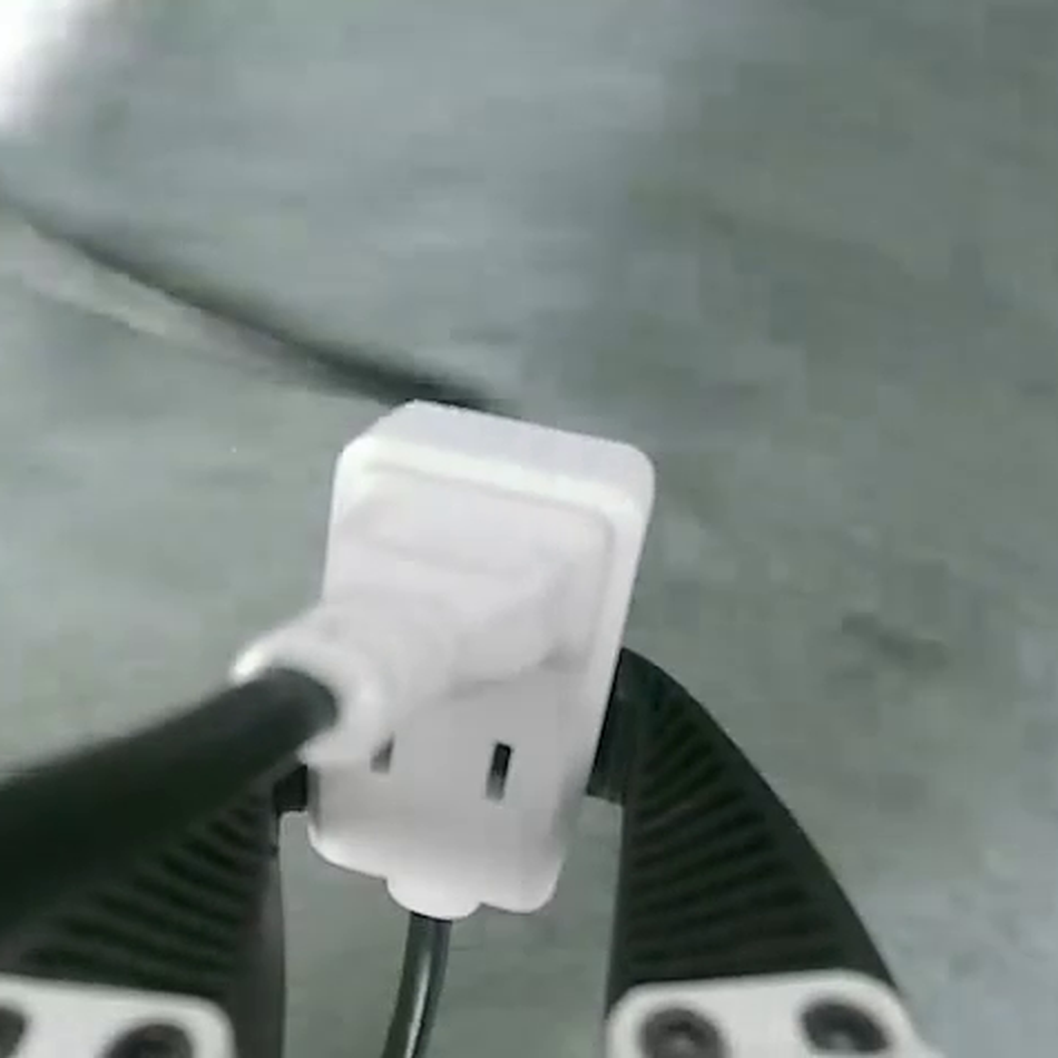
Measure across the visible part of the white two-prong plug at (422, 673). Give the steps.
Real size ~ 5.8 cm
Edge pixels: (375, 877), (482, 415)
Apparent size = sqrt((482 - 375)**2 + (877 - 415)**2) = 474 px
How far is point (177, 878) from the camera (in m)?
0.086
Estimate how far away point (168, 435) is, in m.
0.182
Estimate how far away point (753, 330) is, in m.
0.177
